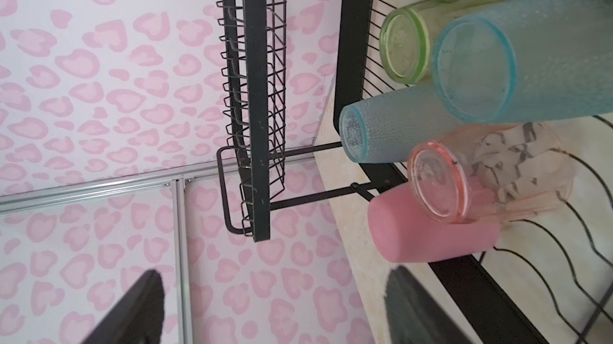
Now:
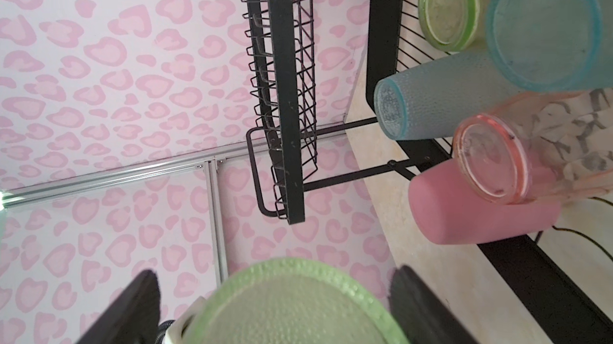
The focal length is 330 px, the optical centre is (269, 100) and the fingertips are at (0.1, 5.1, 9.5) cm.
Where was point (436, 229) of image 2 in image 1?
[392, 248]
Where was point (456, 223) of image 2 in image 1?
[409, 242]
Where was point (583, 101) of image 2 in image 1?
[517, 132]
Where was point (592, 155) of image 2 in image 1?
[521, 180]
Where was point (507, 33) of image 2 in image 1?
[448, 71]
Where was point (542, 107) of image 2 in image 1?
[483, 136]
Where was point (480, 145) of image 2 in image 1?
[429, 169]
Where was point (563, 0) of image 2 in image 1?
[491, 47]
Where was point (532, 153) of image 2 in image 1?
[473, 178]
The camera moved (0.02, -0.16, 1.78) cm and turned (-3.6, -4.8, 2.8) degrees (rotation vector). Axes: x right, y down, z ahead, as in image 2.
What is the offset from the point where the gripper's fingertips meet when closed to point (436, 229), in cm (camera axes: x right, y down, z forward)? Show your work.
Match in image 1: (392, 248)
Lens distortion: small
Corrected for the turn = (392, 248) rotated by (3.6, 4.8, -2.8) degrees = (428, 222)
Shift in x = 428 - 436 = -8 px, too small to triangulate
Depth ≈ 29.9 cm
Right of the camera ≈ 15.1 cm
Down from the camera ≈ 10.9 cm
Offset = (right, down, depth) - fingertips = (15.1, 10.9, 29.9) - (0.1, 5.1, 9.5) = (15.0, 5.8, 20.4) cm
Between the fingers? no
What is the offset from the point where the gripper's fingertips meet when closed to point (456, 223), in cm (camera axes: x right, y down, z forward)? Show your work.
Match in image 1: (409, 242)
Lens distortion: small
Corrected for the turn = (409, 242) rotated by (3.6, 4.8, -2.8) degrees = (445, 216)
Shift in x = 445 - 456 = -11 px
Pixels from centre = 445 - 269 = 176 px
Depth = (focal length * move right - pixels from centre * move ahead) / shift = (330 * 0.02 - 176 * 1.78) / (-11) = (6.6 - 313.28) / (-11) = -306.68 / (-11) = 27.9 cm
Right of the camera ≈ 15.8 cm
Down from the camera ≈ 9.7 cm
Offset = (right, down, depth) - fingertips = (15.8, 9.7, 27.9) - (0.1, 5.1, 9.5) = (15.7, 4.6, 18.4) cm
Between the fingers? no
